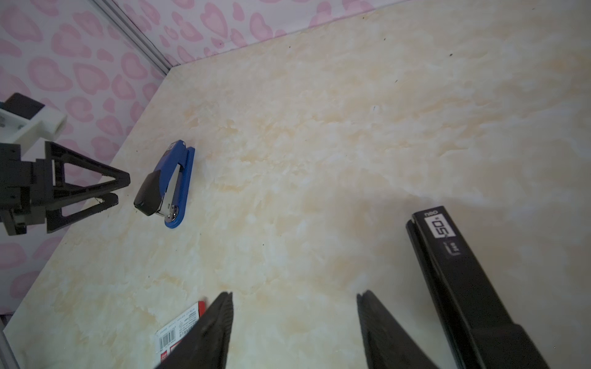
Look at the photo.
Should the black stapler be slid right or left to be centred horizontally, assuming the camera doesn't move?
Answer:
left
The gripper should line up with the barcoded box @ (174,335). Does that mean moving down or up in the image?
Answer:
down
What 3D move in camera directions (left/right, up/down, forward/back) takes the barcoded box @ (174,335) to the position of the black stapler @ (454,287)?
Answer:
0.250 m to the right; 0.105 m up; 0.109 m back
